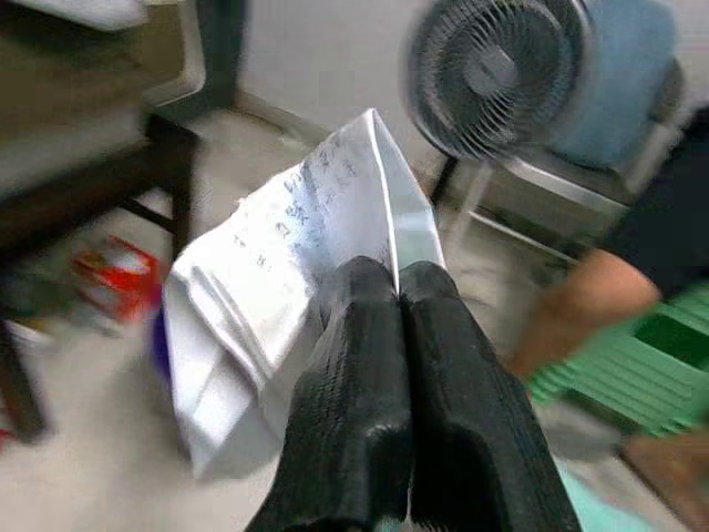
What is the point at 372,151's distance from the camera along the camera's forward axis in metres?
0.110

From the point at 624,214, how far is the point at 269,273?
871 millimetres

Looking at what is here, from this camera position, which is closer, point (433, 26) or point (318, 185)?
point (318, 185)

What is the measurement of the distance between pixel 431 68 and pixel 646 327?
719 mm

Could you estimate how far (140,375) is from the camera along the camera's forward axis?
2.945 feet

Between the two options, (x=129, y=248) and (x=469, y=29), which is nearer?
(x=469, y=29)

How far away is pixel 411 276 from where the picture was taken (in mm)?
91

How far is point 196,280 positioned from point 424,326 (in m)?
0.071

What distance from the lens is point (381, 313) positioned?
2.78 inches

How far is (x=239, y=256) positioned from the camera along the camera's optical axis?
12.4cm

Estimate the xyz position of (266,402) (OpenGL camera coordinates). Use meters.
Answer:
(-0.021, -0.034, -0.107)

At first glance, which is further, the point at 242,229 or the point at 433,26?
the point at 433,26

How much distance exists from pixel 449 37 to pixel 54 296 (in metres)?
0.881

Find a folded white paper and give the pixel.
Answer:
(283,294)

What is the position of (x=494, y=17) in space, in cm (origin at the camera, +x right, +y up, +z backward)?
(19.3, 33.6, -61.1)

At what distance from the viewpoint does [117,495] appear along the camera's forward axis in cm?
78.0

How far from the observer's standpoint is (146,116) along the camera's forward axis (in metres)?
0.778

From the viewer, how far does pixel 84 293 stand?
0.947 m
